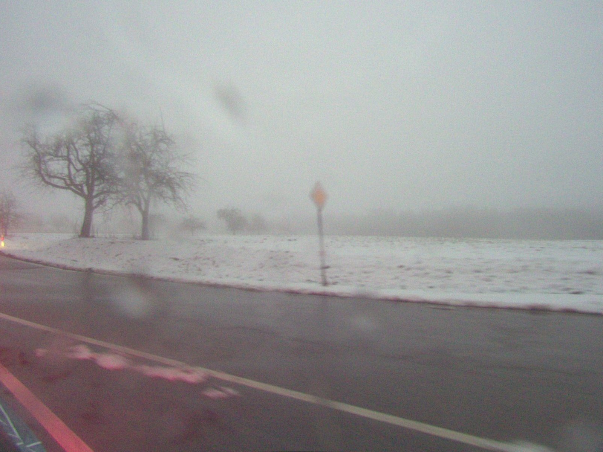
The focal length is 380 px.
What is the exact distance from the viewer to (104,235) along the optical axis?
29027 mm

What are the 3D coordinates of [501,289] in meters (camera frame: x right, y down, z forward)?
(5.27, 1.63, 9.91)

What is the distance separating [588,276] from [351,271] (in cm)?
632

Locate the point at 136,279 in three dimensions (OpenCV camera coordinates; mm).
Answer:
(-5458, 1723, 12413)

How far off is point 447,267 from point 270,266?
6.04 m

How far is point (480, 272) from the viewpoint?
10640 millimetres

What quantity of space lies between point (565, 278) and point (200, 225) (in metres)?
12.5

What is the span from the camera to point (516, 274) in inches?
406

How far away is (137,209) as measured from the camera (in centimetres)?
2309

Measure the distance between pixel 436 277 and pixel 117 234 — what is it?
23.4 metres

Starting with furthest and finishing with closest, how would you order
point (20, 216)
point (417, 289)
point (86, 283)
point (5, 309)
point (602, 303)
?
1. point (20, 216)
2. point (86, 283)
3. point (417, 289)
4. point (5, 309)
5. point (602, 303)

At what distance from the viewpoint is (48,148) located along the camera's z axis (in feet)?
86.3

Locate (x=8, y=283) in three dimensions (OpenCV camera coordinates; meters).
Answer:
(-8.83, 1.69, 11.31)

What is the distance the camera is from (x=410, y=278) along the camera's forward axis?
11.1 m

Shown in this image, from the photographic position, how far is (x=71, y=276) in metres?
13.2

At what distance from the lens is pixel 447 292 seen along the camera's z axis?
892 cm

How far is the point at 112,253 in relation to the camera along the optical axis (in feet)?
67.2

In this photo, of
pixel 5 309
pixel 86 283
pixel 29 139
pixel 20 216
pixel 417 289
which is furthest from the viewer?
pixel 20 216

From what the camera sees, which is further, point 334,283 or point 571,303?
point 334,283

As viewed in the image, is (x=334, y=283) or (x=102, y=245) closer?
(x=334, y=283)

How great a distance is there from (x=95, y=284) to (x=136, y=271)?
3.79 m

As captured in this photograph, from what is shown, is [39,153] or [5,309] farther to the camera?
[39,153]

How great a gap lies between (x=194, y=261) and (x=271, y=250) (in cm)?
337
